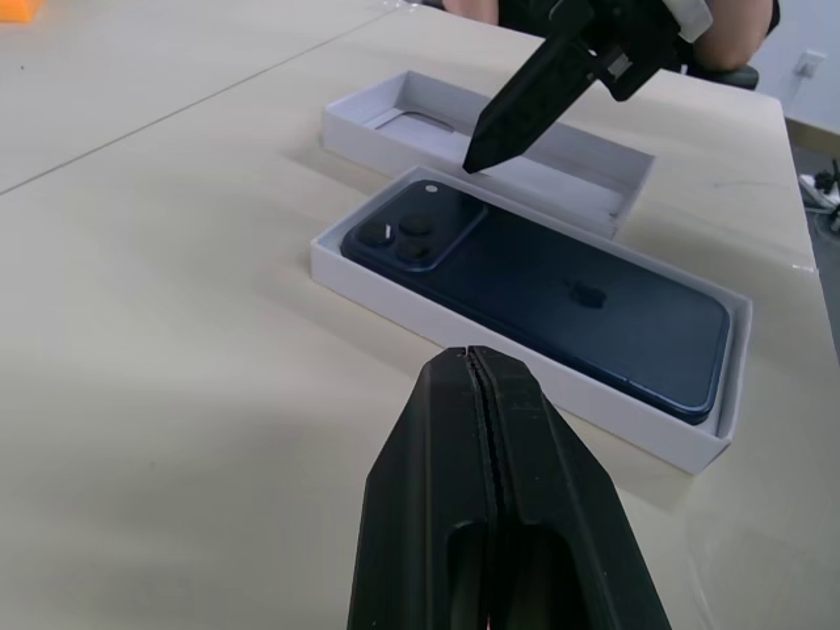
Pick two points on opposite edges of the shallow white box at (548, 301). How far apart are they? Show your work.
Actual size ≈ 16.8 cm
Edge pixels: (359, 208), (739, 396)
Size in the image = √((739 − 359)² + (396 − 208)²) = 424 px
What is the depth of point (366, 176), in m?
0.277
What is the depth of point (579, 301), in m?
0.208
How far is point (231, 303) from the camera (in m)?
0.201
